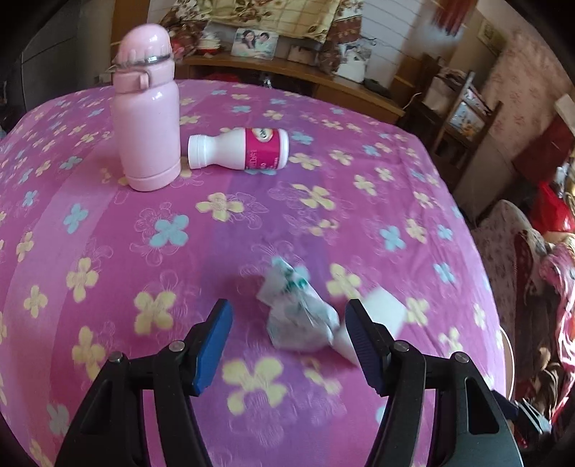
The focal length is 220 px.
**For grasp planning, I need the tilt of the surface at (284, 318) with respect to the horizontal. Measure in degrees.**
56°.

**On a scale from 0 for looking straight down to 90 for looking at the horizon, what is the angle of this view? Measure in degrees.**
39°.

